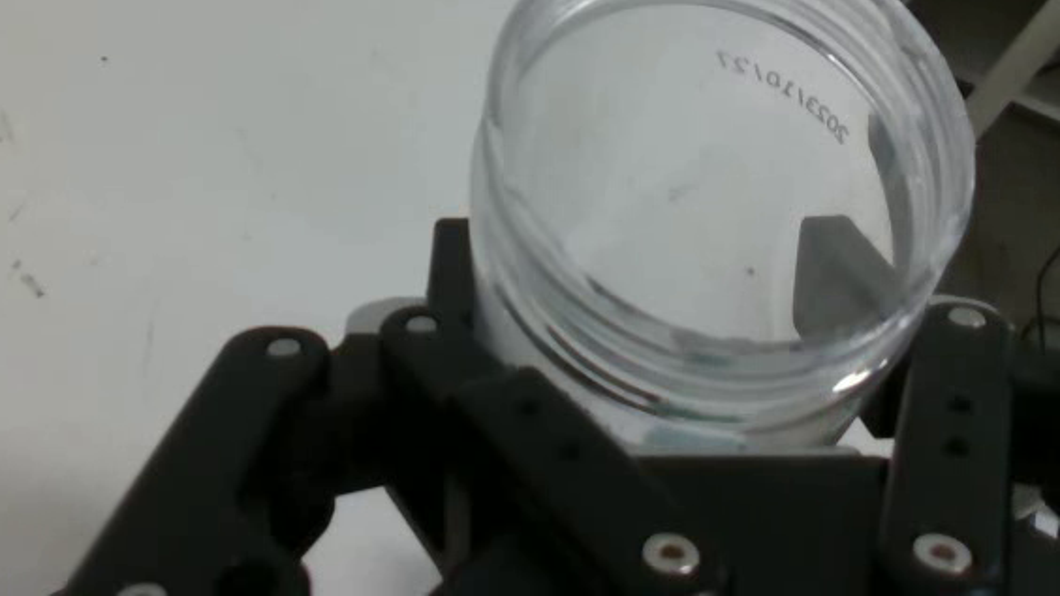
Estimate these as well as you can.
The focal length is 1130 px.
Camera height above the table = 51.3 cm
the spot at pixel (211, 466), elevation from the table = 40.0 cm
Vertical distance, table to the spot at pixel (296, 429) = 38.7 cm
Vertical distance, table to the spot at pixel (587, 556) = 42.3 cm
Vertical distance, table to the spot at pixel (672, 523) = 42.4 cm
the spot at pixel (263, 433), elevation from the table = 39.7 cm
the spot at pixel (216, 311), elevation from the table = 0.0 cm
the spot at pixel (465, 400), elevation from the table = 40.8 cm
